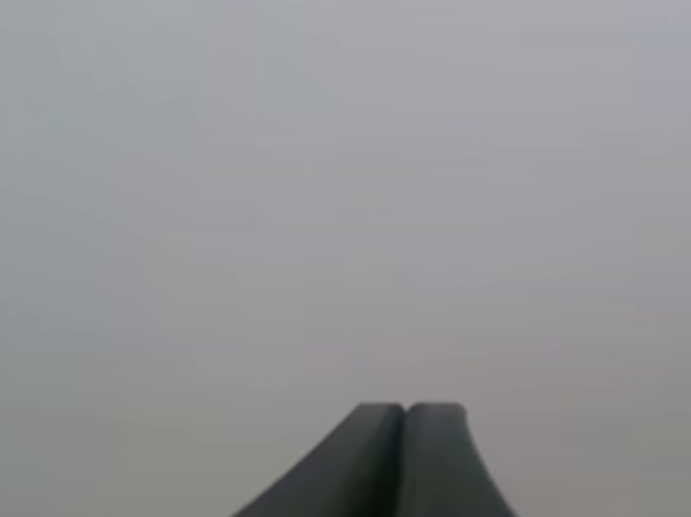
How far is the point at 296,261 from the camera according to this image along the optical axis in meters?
0.427

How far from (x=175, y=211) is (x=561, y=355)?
194mm

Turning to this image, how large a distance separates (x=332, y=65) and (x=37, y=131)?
0.135 metres

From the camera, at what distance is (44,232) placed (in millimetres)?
434

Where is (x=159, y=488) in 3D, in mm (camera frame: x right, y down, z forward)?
(-87, 111, 456)

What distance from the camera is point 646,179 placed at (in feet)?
1.316

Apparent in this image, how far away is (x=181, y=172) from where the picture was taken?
42.4 cm

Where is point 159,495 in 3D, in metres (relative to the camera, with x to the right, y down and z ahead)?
(-0.088, 0.114, 0.456)

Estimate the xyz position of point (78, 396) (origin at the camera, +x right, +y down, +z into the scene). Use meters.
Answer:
(-0.123, 0.065, 0.450)

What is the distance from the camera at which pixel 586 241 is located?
41.1 cm

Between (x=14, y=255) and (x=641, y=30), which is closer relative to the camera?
(x=641, y=30)

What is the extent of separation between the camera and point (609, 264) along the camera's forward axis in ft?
1.352

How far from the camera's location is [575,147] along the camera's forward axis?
15.80 inches

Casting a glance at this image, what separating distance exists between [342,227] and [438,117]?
6.8cm

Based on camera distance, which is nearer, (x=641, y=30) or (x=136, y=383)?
(x=641, y=30)

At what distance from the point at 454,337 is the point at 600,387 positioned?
7.6 centimetres

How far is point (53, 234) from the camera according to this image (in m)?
0.435

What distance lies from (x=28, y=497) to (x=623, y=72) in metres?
0.348

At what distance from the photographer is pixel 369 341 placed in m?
0.431

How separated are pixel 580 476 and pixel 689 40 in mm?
219
